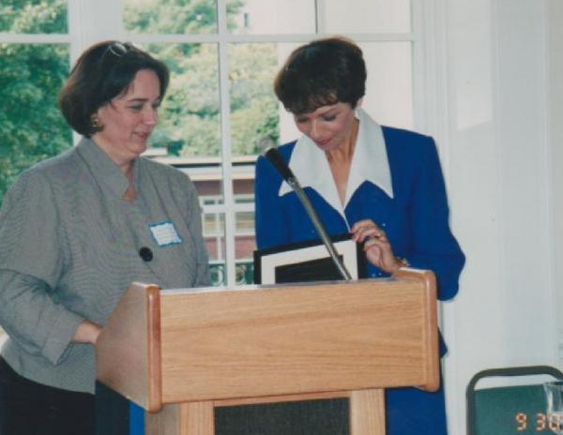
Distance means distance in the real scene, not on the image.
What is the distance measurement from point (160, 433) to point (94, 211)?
3.76 feet

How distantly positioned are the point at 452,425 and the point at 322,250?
2.38 metres

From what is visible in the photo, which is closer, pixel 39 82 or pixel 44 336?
pixel 44 336

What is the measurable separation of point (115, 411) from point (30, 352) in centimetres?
74

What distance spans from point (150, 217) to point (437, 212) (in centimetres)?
72

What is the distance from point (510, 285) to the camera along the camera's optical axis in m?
5.67

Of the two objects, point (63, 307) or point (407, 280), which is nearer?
point (407, 280)

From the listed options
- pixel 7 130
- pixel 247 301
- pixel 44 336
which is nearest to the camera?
pixel 247 301

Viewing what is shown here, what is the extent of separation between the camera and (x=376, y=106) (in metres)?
5.88

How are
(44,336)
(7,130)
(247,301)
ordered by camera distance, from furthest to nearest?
(7,130) → (44,336) → (247,301)

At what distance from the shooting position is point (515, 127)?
564 cm

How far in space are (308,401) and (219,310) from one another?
32 centimetres

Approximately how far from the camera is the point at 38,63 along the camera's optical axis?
17.4 ft

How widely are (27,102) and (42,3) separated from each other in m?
0.29

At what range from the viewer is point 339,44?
433cm

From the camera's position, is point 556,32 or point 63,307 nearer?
point 63,307

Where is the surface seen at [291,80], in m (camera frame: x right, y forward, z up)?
(0.02, 4.25, 0.32)

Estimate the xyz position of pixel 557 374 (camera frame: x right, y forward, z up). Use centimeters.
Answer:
(75, 496, -43)

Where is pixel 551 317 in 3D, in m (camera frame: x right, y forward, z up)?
(0.85, 5.71, -0.31)

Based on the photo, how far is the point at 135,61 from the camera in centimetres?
424

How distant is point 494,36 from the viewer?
18.5ft

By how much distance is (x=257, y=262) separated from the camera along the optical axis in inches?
139

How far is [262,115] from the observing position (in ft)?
18.6
